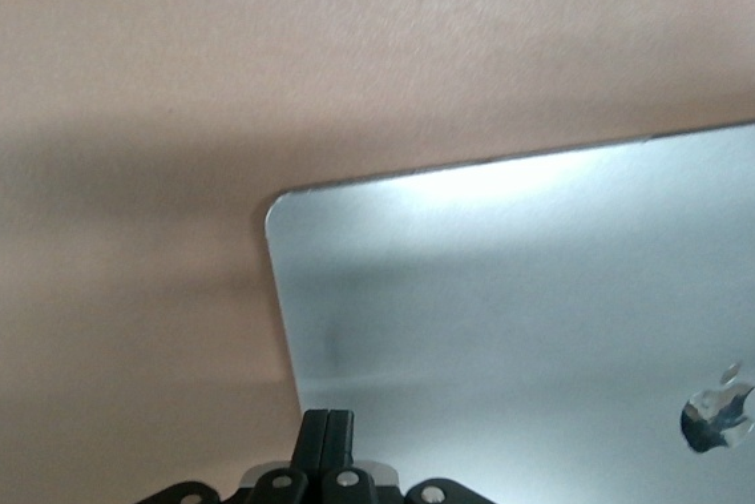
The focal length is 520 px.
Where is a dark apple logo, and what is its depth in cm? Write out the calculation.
Pixel: (713, 422)
Edge pixels: (688, 442), (754, 389)
Size in pixels = √((754 − 688)² + (442 − 389)²) = 85 px
Real size ≈ 3.3 cm
Distance from the camera = focal length × real size ÷ size in pixels = 520 × 3.3 ÷ 85 = 20.2 cm
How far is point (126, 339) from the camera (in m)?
0.163
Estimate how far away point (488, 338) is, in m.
0.176
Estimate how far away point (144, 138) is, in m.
0.145
